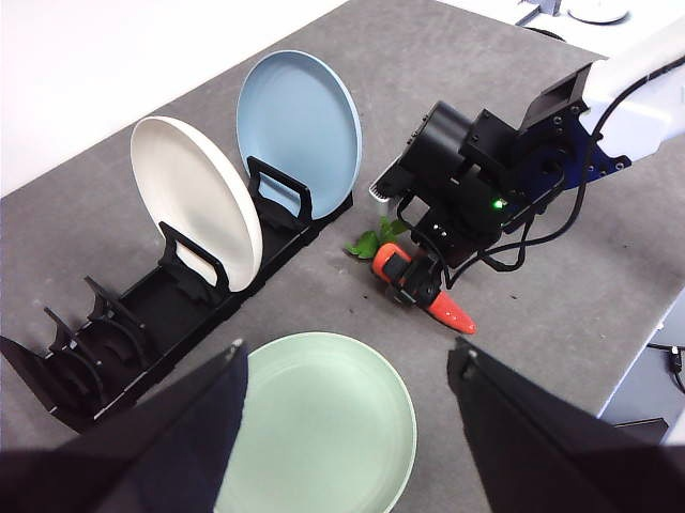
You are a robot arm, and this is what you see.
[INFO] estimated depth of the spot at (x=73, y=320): 57.9 centimetres
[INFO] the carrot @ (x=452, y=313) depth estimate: 52.2 centimetres
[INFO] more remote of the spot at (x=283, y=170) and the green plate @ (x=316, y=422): the spot at (x=283, y=170)
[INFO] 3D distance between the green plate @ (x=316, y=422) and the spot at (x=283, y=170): 31.3 centimetres
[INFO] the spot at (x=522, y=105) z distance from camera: 76.7 centimetres
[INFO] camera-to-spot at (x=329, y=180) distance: 59.2 centimetres
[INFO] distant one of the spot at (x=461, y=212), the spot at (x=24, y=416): the spot at (x=24, y=416)
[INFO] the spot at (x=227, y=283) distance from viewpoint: 54.6 centimetres
